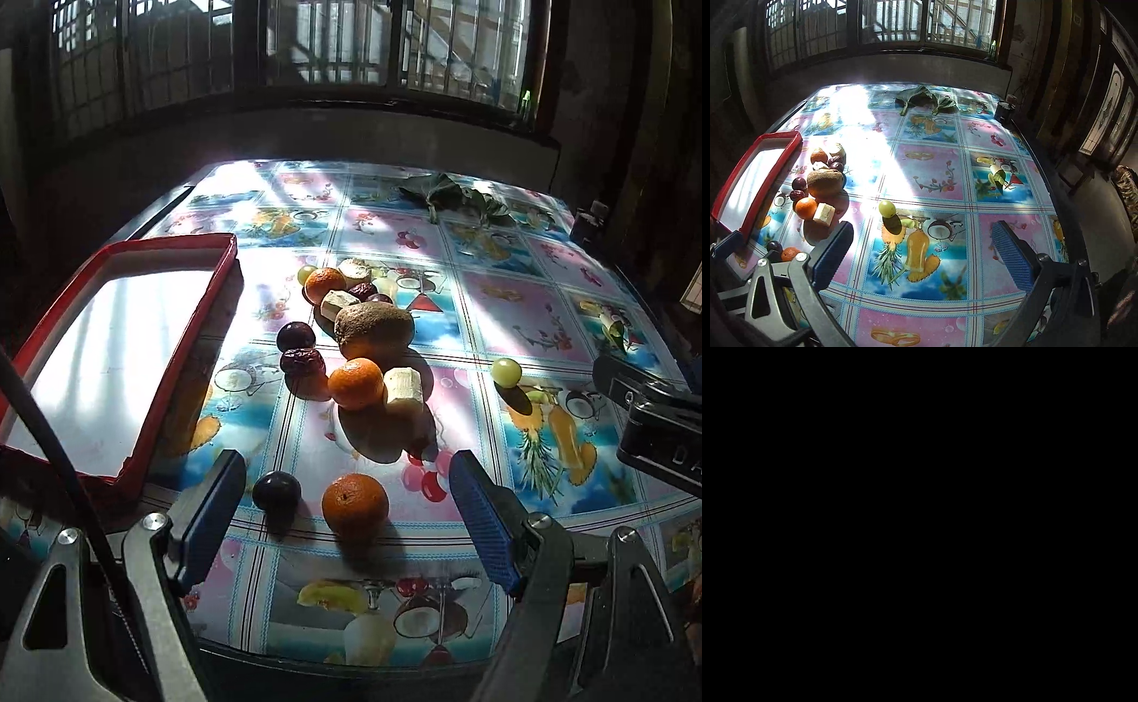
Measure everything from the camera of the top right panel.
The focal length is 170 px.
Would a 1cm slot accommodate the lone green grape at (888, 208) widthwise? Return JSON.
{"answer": false}
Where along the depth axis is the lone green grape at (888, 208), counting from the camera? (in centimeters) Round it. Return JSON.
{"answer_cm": 22}
